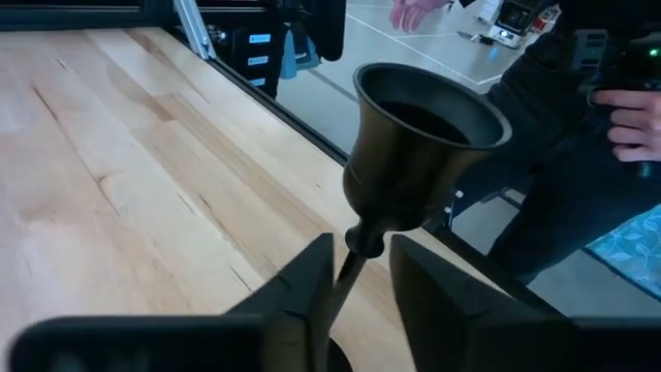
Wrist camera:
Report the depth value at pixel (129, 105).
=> 31.8 centimetres
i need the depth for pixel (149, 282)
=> 19.6 centimetres
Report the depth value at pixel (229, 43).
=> 55.2 centimetres
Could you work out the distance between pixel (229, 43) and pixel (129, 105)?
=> 28.6 centimetres
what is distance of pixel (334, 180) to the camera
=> 31.3 centimetres
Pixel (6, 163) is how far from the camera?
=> 23.2 centimetres
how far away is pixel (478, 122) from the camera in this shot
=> 7.0 centimetres
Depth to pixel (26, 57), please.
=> 33.4 centimetres
